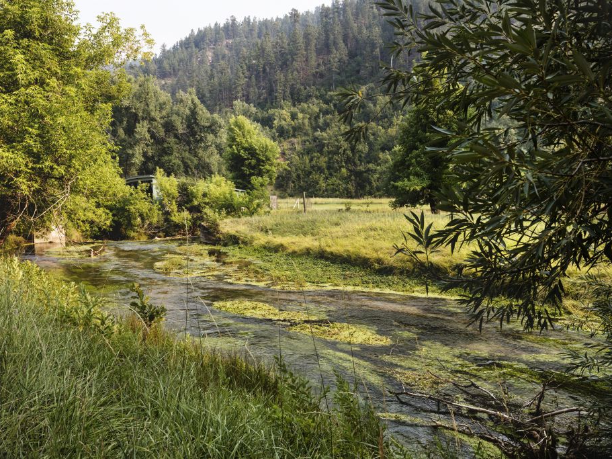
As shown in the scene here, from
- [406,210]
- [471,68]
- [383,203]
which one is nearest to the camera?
[471,68]

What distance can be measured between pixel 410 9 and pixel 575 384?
5043mm

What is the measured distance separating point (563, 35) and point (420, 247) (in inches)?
441

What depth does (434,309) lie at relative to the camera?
908 centimetres

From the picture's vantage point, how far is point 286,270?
527 inches

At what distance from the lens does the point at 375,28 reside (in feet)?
255

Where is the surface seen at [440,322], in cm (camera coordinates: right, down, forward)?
(269, 187, 809)

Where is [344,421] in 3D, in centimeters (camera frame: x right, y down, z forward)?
(29, 145, 305)

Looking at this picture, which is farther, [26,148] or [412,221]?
[26,148]

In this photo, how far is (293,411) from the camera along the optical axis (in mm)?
3039

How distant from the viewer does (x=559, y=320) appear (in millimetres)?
7813

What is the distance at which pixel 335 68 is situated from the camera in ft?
253

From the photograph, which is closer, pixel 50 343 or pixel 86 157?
pixel 50 343

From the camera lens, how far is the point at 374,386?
16.9ft

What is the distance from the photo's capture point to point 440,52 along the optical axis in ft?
6.98

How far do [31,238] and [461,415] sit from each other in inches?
832

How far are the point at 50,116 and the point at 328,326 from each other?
12.6 meters

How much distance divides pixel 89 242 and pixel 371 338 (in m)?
18.5

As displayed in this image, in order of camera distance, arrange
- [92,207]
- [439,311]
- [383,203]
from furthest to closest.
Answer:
[383,203]
[92,207]
[439,311]

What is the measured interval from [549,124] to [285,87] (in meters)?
83.0

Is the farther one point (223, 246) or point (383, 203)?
point (383, 203)

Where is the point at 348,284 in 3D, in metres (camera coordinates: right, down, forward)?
(1.21, 1.59, 11.59)

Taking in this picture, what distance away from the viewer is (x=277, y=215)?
75.4ft
